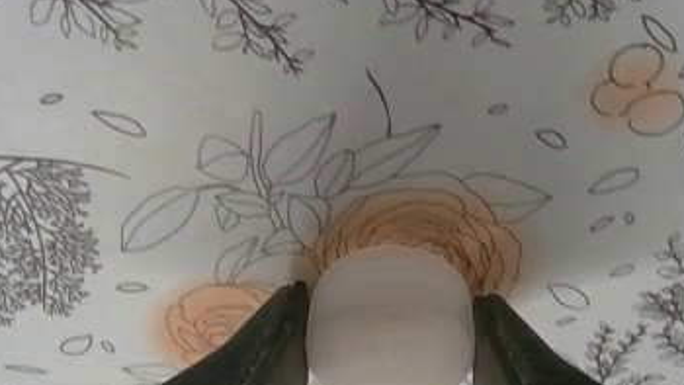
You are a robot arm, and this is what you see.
State the distance between the gripper fingertips and the whitish round bottle cap seen at <389, 333>. Give it in m. 0.015
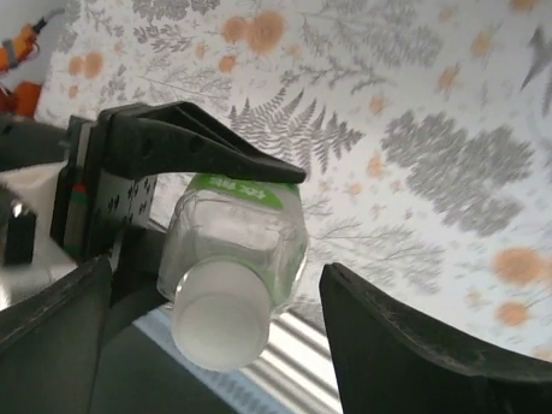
State the distance between the gripper fingertips and the pale round bottle cap seen at <221, 306>. Give it in m. 0.012
